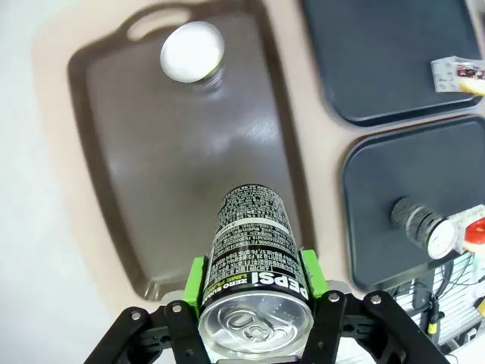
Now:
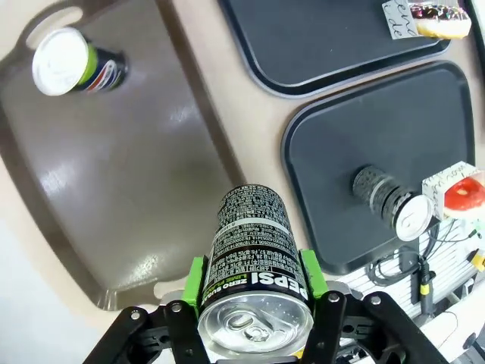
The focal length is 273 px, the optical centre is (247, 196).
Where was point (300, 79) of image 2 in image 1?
[364, 114]
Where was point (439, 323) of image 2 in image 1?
out of view
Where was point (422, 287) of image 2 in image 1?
[430, 325]
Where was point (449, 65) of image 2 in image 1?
[479, 119]
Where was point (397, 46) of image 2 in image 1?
[439, 98]
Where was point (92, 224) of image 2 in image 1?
[156, 212]
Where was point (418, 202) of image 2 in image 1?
[447, 226]
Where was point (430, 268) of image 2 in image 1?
[440, 309]
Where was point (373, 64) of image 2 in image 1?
[420, 111]
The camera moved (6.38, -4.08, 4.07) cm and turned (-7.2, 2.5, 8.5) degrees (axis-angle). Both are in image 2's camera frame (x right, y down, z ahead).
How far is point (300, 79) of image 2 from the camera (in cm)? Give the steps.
Match in image 1: (364, 114)
Lens distortion: too large to triangulate
Depth by eye ≈ 29.7 cm
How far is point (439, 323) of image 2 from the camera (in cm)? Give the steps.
Match in image 1: out of view, so can't triangulate
Depth by eye ≈ 76.6 cm
